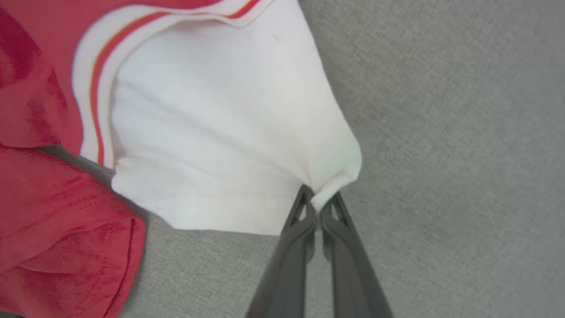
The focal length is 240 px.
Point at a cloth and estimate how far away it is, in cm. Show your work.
Location: (231, 132)
Edges: (113, 177), (329, 86)
Apparent size = √((329 - 113)² + (177 - 86)²) = 234 px
Physical size ≈ 12.7 cm
Distance from the camera = focal length × physical size / apparent size = 240 × 12.7 / 234 = 13.0 cm
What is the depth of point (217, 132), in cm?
12.6
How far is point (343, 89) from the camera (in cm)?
13.8
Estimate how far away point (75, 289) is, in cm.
14.2
